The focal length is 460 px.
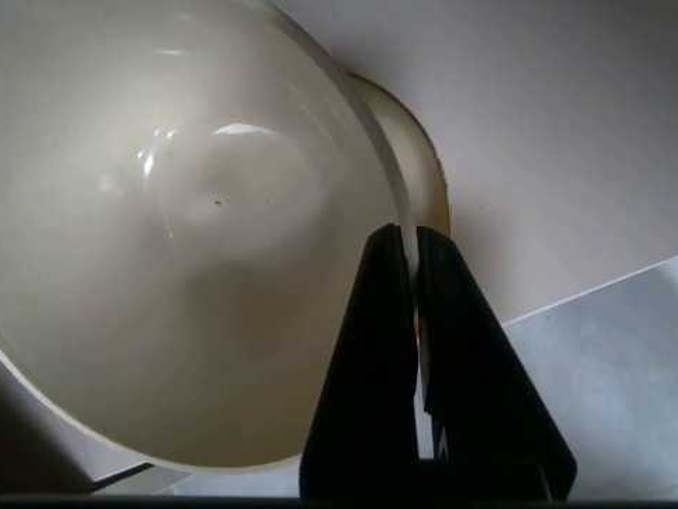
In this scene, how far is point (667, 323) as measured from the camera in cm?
48.7

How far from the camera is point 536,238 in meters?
0.196

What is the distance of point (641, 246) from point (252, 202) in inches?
6.19

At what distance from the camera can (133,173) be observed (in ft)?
0.617

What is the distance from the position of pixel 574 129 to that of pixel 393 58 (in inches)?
3.61

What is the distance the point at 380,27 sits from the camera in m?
0.224

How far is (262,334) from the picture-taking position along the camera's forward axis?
187 mm

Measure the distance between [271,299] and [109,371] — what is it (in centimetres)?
6.4

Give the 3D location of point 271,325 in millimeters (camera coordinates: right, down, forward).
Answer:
(-26, 28, 187)

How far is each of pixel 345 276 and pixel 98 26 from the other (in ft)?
0.371

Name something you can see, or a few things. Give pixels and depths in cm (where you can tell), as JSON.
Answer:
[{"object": "plate", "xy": [423, 156]}, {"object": "bowl", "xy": [167, 212], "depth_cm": 19.2}]

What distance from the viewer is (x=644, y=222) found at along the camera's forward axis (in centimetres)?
17.6

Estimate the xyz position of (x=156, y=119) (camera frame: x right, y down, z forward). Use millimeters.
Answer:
(-69, -51, 181)

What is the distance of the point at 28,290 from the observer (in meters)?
0.176

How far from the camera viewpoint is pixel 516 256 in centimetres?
19.9
